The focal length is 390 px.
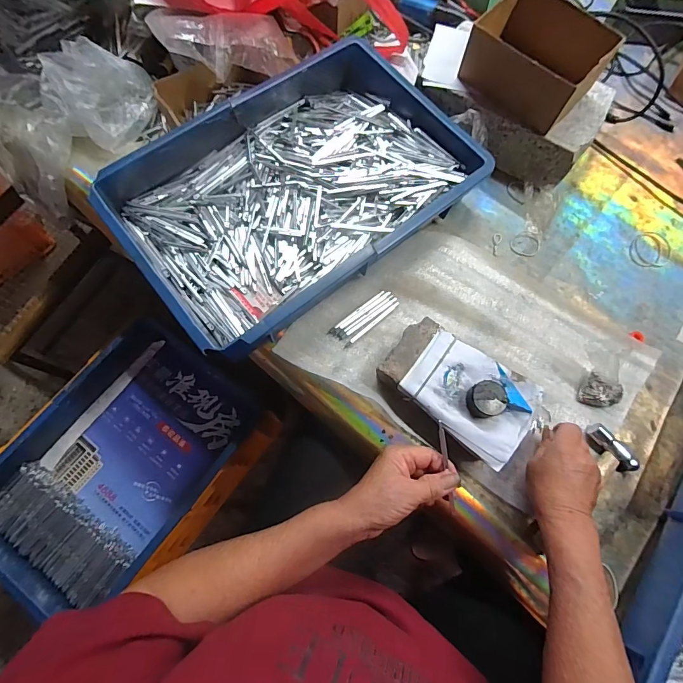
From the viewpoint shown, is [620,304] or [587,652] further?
[620,304]

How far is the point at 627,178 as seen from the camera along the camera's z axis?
1.906 ft

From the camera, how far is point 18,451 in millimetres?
609

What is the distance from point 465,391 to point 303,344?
0.649ft

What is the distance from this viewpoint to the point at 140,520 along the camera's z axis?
0.641 m

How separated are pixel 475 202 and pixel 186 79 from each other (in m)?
0.442

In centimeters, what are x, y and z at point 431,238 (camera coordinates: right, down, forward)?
(11.9, -13.5, 51.5)

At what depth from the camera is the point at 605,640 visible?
1.034ft

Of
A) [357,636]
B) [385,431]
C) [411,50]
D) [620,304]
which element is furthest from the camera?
[411,50]

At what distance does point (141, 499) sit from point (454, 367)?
1.838ft

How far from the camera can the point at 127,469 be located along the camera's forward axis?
26.21 inches

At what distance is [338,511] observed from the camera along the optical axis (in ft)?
1.133

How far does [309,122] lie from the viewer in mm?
544

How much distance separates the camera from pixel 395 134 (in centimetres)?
54.3

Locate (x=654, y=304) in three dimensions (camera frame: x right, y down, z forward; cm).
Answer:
(41.5, -4.9, 51.9)

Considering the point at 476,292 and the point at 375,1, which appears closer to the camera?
the point at 476,292

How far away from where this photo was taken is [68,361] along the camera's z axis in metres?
1.003

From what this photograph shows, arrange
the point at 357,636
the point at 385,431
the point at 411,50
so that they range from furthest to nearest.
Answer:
the point at 411,50 → the point at 385,431 → the point at 357,636

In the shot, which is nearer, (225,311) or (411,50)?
(225,311)

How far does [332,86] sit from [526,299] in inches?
16.33

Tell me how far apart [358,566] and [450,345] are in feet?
2.231

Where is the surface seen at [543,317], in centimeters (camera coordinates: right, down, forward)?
(25.9, -3.1, 50.1)

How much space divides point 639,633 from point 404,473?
26.8 cm
